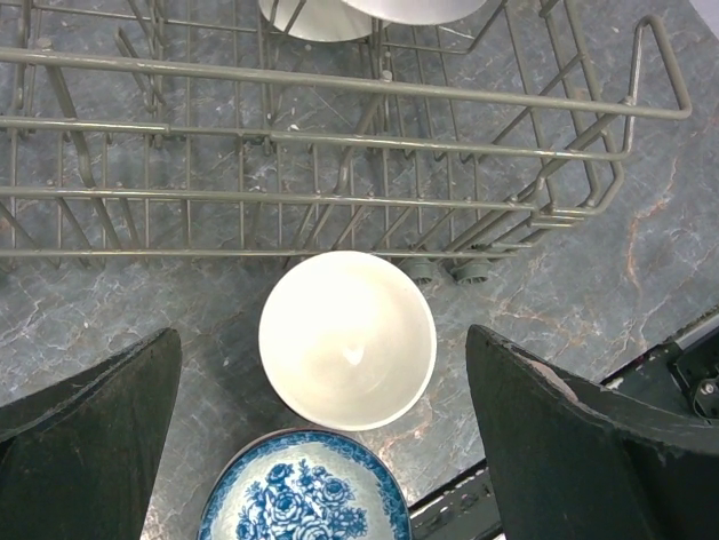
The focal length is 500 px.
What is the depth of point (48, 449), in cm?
7.8
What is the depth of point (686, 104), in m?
0.231
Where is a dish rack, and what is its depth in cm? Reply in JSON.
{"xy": [197, 149], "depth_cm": 42.7}
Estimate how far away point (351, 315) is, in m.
0.353
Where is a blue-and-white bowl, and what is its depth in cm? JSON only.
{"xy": [308, 494], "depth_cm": 31.6}
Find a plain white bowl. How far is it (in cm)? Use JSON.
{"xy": [349, 343], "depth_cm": 36.5}
